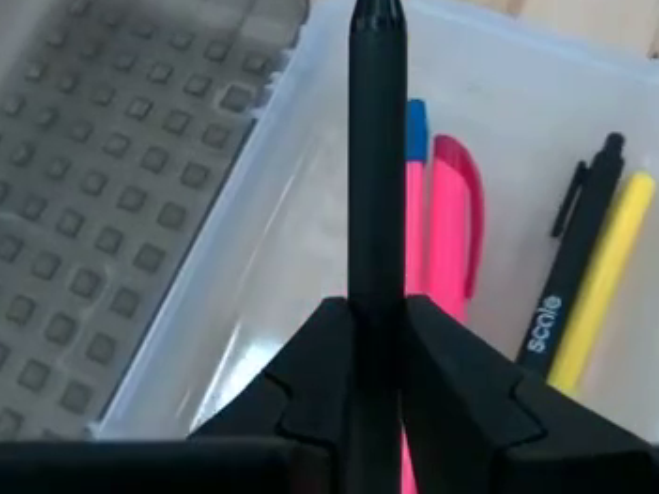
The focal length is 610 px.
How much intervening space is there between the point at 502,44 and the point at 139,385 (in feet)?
0.494

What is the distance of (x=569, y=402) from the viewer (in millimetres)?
68

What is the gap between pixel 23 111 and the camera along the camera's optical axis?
9.26 inches

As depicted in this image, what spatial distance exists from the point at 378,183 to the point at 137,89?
0.167 meters

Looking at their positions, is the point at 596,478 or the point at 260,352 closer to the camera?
the point at 596,478

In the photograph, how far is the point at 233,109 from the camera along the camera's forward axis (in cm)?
22.7

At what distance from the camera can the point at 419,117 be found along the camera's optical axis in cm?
20.7

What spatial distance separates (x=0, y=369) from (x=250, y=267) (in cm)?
9.1

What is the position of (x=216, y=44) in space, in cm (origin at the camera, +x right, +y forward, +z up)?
(-4.5, 23.7, 8.0)

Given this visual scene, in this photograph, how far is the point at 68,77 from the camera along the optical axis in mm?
239

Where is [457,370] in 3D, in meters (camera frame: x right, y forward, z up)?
(0.016, 0.076, -0.015)

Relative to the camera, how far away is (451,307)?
0.185 meters

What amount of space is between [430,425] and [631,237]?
138 millimetres

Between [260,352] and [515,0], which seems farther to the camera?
[515,0]

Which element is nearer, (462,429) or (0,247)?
(462,429)

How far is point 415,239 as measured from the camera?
0.195 metres

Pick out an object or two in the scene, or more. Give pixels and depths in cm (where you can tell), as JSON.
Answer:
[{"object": "blue-tipped pen", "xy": [415, 123]}, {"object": "yellow pen", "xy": [605, 262], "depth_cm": 18.6}, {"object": "grey dotted lid", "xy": [2, 200], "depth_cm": 22.4}, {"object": "black pen", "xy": [374, 160], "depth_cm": 9.8}, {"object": "pink marker", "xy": [449, 216], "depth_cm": 19.3}]

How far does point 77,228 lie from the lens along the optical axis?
0.716 feet
